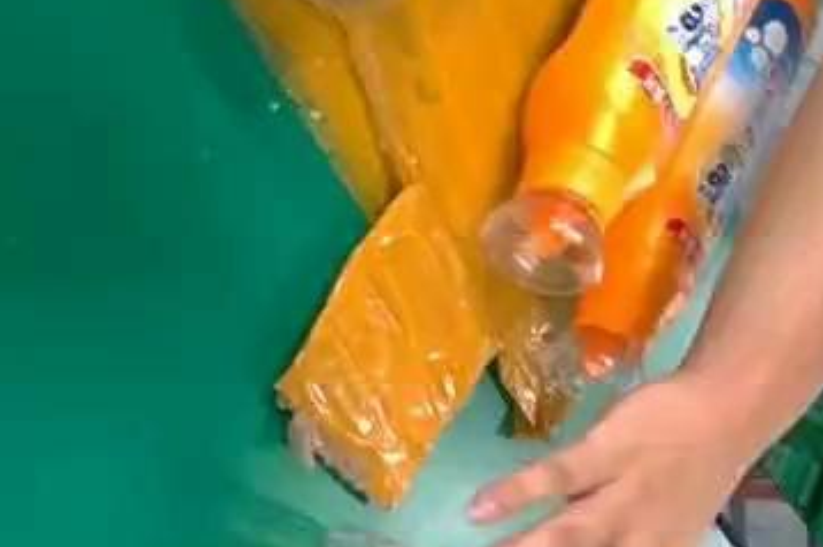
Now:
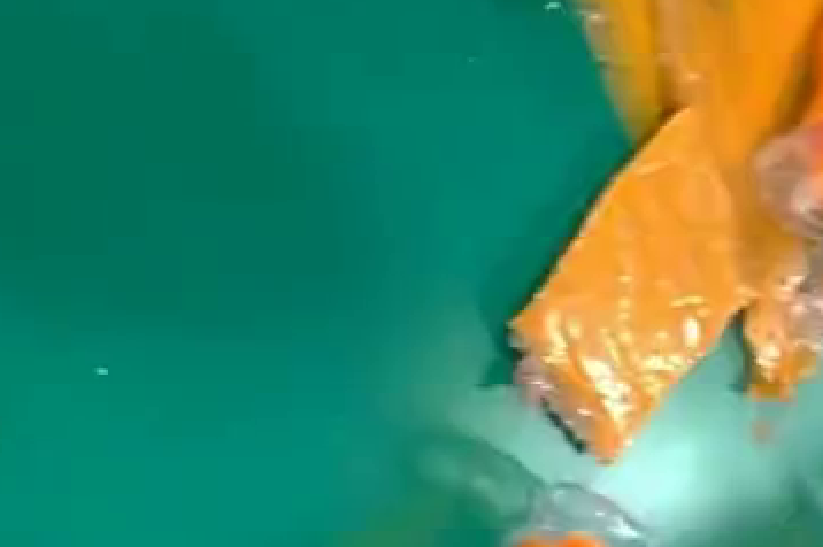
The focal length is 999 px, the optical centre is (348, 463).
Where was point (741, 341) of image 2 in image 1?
[500, 389]
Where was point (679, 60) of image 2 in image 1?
[398, 147]
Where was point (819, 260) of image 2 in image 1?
[559, 312]
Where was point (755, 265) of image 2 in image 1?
[496, 319]
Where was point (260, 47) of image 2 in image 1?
[4, 154]
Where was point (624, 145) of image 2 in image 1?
[360, 221]
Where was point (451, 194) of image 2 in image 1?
[204, 274]
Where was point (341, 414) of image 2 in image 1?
[124, 482]
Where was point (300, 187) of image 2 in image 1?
[57, 276]
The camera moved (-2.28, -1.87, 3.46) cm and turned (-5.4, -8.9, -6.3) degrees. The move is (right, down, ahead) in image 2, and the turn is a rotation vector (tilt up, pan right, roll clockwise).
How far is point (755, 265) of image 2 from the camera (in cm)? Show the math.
Match in image 1: (496, 319)
Lens distortion: small
Corrected for the turn = (496, 319) rotated by (5.4, 8.9, 6.3) degrees = (685, 241)
Shift in x = 685 - 755 = -70 px
Pixels from centre = 685 - 348 = 337 px
Depth = (focal length * move right - pixels from centre * move ahead) / shift = (999 * (-2.28) - 337 * 3.46) / (-70) = (-2277.72 - 1166.02) / (-70) = -3443.74 / (-70) = 49.2 cm
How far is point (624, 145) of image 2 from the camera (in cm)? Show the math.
Match in image 1: (360, 221)
Lens distortion: small
Corrected for the turn = (360, 221) rotated by (5.4, 8.9, 6.3) degrees = (552, 125)
Shift in x = 552 - 624 = -72 px
Pixels from centre = 552 - 348 = 204 px
Depth = (focal length * move right - pixels from centre * move ahead) / shift = (999 * (-2.28) - 204 * 3.46) / (-72) = (-2277.72 - 705.84) / (-72) = -2983.56 / (-72) = 41.4 cm
